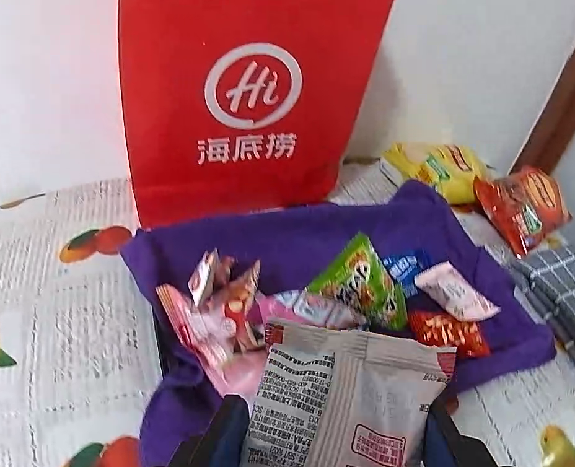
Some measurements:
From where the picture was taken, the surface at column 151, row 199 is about 37 cm away.
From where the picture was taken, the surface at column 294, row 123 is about 35 cm away.
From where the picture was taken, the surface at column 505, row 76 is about 52 cm away.
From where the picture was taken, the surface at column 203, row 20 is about 26 cm away.
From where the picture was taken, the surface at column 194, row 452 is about 8 cm away.
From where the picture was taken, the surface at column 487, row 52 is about 48 cm away.
